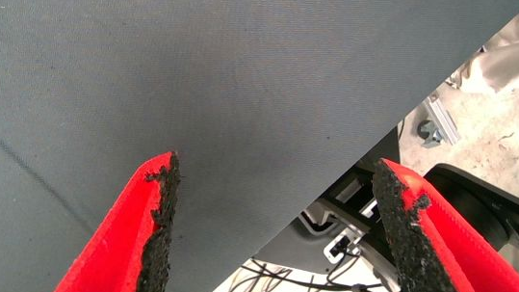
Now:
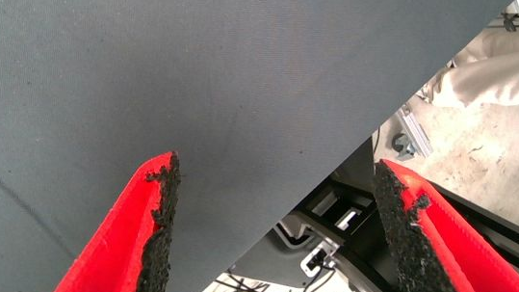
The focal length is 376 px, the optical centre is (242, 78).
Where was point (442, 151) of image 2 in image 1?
[470, 139]
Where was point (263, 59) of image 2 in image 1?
[289, 41]
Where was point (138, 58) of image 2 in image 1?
[160, 41]
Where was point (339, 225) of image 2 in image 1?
[363, 212]
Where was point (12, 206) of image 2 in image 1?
[38, 190]
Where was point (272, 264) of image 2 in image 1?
[295, 250]
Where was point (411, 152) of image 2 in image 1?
[438, 139]
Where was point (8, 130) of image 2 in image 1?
[33, 115]
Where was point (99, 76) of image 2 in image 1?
[122, 60]
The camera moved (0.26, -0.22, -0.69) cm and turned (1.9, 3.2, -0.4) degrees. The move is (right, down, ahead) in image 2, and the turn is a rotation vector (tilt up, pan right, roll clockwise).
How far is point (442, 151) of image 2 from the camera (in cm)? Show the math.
In image 1: (470, 139)
Lens distortion: small
Corrected for the turn = (470, 139) rotated by (-1.9, -3.2, 0.4) degrees = (443, 151)
Shift in x = 443 - 442 = 1 px, too small to triangulate
Estimated depth: about 134.1 cm
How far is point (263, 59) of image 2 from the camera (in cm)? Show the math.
In image 1: (289, 41)
Lens distortion: small
Corrected for the turn = (289, 41) rotated by (-1.9, -3.2, 0.4) degrees = (268, 54)
Shift in x = 268 - 263 = 5 px, too small to triangulate
Estimated depth: about 23.1 cm
